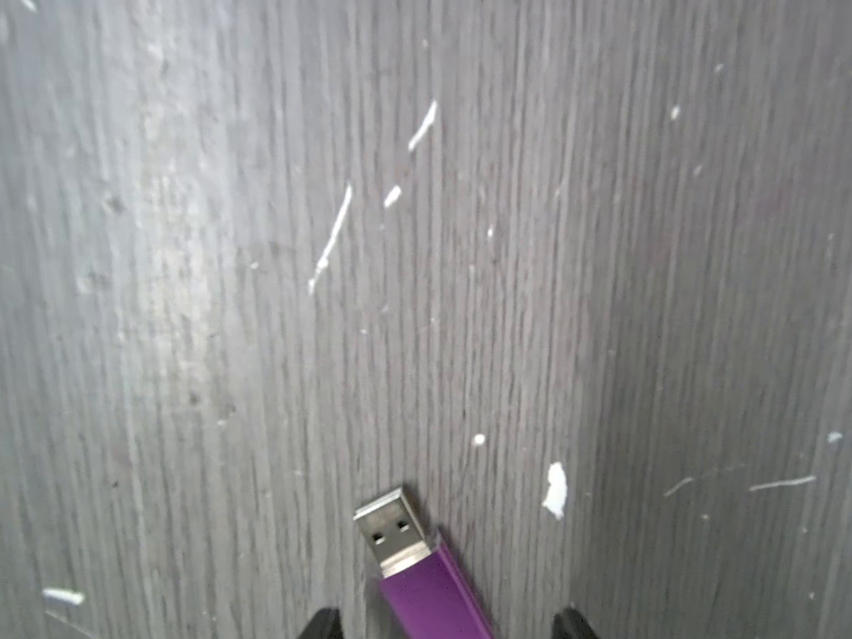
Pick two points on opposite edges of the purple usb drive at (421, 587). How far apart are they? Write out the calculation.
Physical size ≈ 1.7 cm
Endpoints: (390, 605), (458, 567)
Size in the image = √((458 - 390)² + (605 - 567)²) = 78 px
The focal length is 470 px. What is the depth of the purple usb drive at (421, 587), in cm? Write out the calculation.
Depth = focal length · physical size / size in the image = 470 · 1.7 / 78 = 10.2 cm
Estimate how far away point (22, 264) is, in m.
0.089
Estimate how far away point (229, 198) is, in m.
0.089
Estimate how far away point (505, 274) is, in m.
0.096
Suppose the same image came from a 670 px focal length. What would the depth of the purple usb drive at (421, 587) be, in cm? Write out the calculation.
Depth = focal length · physical size / size in the image = 670 · 1.7 / 78 = 14.6 cm
